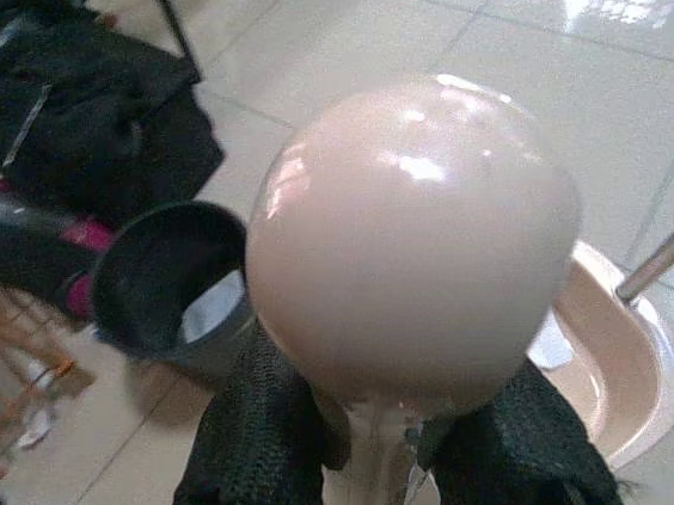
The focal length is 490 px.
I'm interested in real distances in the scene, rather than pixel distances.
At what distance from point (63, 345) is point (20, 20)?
0.676 meters

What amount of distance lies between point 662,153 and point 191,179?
0.876 meters

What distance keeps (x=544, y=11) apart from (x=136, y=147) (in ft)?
3.127

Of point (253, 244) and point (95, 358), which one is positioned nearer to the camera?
point (253, 244)

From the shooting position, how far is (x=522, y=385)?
0.218 feet

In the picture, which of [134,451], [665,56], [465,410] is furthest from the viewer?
[665,56]

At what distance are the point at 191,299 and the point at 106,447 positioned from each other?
0.878 ft

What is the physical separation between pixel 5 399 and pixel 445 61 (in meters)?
1.077

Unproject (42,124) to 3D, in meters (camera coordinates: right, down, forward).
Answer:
(-0.447, -0.194, 0.734)

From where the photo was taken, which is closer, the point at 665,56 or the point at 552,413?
the point at 552,413

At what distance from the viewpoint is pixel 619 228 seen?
2.708 feet

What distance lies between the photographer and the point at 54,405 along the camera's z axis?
80.5 centimetres

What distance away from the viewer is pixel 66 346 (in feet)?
2.826

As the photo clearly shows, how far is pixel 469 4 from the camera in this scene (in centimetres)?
119.6

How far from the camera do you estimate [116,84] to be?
2.716ft

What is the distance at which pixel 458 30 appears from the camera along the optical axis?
115.0 cm

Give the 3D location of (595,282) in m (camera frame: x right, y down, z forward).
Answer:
(0.234, 0.027, 0.446)

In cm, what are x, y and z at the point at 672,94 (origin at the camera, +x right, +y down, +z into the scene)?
(64.3, -30.3, 95.7)

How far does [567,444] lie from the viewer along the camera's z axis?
60mm

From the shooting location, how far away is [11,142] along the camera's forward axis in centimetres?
72.3

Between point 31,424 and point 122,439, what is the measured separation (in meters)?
0.160

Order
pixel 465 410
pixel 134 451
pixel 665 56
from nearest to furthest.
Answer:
pixel 465 410, pixel 134 451, pixel 665 56

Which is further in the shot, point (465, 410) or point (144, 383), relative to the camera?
point (144, 383)
